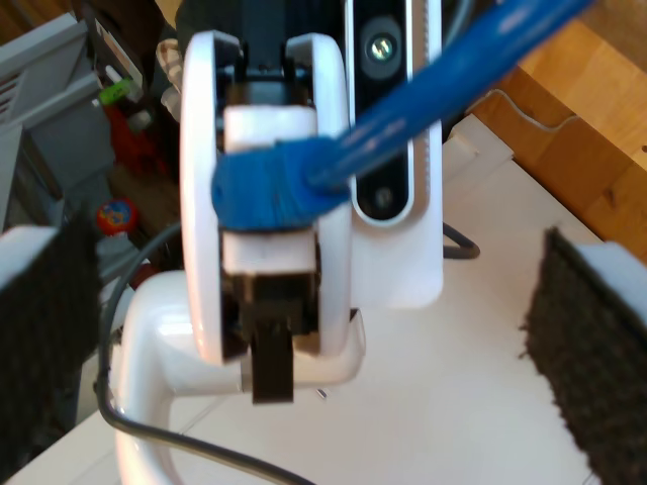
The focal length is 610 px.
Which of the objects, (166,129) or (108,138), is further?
(108,138)

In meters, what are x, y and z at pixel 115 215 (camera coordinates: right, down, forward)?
(-1.344, -0.156, 3.869)

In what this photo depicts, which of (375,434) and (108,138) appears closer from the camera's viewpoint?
(375,434)

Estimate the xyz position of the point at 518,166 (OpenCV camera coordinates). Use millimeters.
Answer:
(591, -235, 1952)

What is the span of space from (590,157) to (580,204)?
18.0cm

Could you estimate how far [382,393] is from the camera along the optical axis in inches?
59.47

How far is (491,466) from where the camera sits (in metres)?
1.471

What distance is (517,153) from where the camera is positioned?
197.1 centimetres

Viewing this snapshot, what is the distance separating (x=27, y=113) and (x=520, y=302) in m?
3.098

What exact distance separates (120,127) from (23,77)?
59.4cm

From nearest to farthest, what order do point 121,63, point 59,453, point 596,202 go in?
point 59,453
point 596,202
point 121,63

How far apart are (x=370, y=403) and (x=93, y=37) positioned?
2.359 meters

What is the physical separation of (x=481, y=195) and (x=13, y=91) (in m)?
2.842

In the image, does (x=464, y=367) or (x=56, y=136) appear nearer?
(x=464, y=367)

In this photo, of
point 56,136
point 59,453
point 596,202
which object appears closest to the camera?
point 59,453

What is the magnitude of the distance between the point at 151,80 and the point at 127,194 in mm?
1412

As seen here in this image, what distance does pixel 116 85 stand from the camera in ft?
9.696

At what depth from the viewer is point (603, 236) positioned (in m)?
1.888

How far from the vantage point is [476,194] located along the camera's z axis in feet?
6.131

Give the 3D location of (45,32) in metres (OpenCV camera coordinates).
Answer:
(-1.536, -1.122, 3.345)

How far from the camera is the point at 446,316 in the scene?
63.94 inches

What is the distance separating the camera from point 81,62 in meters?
3.544

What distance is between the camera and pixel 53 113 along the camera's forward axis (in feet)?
11.875
